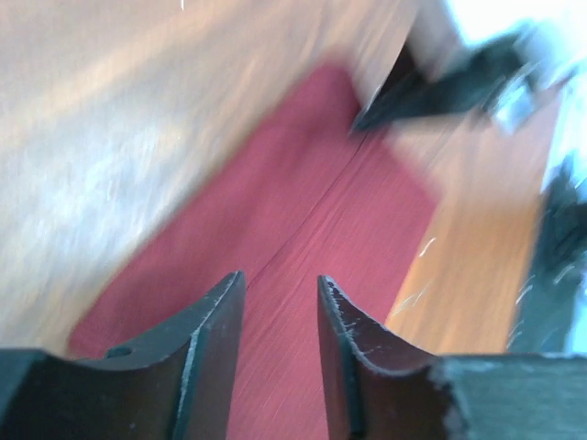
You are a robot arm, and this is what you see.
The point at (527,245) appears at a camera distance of 0.463 m.
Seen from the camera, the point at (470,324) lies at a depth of 0.360 m.
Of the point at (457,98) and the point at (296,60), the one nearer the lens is the point at (457,98).
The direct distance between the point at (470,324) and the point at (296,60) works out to 0.301 m.
